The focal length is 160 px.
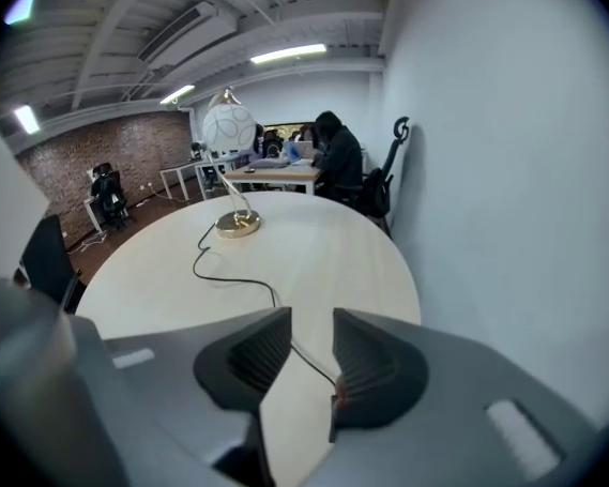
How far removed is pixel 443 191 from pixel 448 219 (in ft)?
0.526

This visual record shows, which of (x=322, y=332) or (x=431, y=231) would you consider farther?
(x=431, y=231)

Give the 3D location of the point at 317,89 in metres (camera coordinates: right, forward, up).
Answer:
(0.246, 2.614, 3.299)

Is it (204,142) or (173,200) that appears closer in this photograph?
(204,142)

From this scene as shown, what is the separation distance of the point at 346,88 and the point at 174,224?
389.8 cm

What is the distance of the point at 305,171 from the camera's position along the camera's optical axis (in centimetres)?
111.2

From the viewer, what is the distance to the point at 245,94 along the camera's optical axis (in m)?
3.001

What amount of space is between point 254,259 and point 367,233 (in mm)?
326

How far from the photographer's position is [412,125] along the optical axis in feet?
3.091

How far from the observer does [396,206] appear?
1.373 m

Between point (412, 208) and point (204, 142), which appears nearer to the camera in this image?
point (204, 142)

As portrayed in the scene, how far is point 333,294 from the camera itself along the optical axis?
29.9 cm

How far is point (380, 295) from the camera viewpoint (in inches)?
11.27

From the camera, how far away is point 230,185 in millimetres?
443

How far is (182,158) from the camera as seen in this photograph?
412.6 centimetres

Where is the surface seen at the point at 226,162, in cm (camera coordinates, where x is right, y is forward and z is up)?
(-122.6, 220.8, 124.8)

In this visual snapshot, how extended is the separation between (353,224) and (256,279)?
345mm
